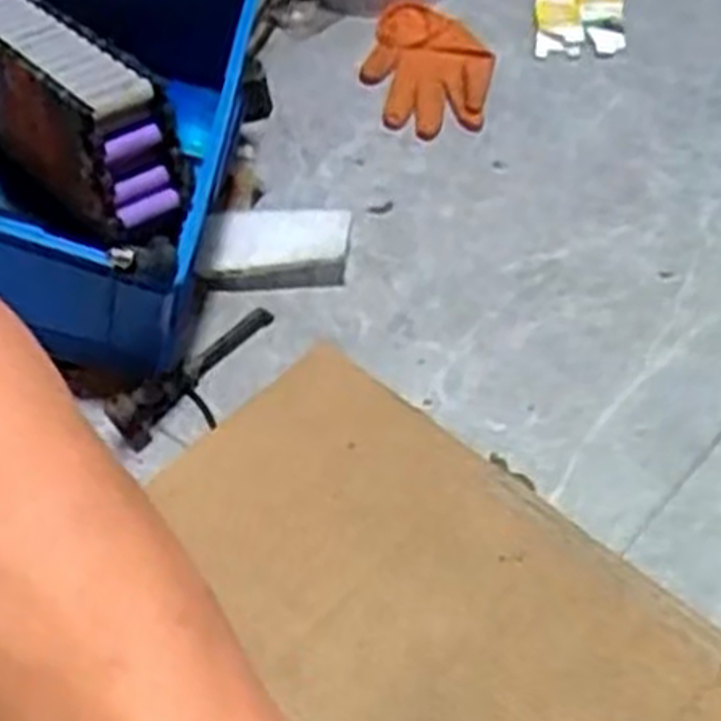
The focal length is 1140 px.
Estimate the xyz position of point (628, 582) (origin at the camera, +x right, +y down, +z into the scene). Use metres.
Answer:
(0.195, 0.162, 0.827)

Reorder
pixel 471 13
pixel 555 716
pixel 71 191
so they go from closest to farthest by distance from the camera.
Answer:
pixel 555 716
pixel 71 191
pixel 471 13

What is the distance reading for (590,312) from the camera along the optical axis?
3.282 ft

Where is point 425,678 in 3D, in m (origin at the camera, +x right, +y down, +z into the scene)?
(0.046, 0.221, 0.783)

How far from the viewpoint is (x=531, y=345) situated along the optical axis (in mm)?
990

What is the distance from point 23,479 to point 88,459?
0.02m

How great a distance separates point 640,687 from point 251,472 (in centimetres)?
33.6

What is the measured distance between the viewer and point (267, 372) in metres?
0.95

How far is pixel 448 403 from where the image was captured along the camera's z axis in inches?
36.98

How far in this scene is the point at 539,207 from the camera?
107.2 centimetres

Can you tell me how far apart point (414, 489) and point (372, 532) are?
48 millimetres

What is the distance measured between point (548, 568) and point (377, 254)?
35.3 cm

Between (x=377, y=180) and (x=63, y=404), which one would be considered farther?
(x=377, y=180)

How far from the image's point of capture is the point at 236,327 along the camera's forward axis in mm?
988

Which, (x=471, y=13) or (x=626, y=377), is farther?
(x=471, y=13)

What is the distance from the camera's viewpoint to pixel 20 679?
311mm

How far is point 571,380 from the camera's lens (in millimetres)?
944

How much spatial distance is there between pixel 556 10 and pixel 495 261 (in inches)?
14.24

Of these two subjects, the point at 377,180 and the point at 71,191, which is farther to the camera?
the point at 377,180

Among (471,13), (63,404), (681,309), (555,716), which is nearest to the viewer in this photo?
(63,404)

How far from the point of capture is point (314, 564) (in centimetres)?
85.2

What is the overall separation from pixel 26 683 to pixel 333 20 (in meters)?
1.02

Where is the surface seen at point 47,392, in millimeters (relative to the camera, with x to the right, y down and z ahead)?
(-95, 10, 343)
